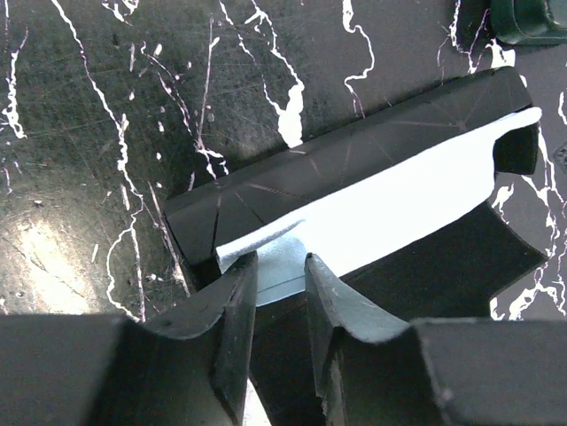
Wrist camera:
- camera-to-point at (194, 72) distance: 0.132 m
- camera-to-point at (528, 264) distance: 0.169 m
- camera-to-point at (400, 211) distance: 0.154 m
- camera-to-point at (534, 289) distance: 0.227 m
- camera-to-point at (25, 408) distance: 0.028 m
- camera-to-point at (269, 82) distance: 0.142 m
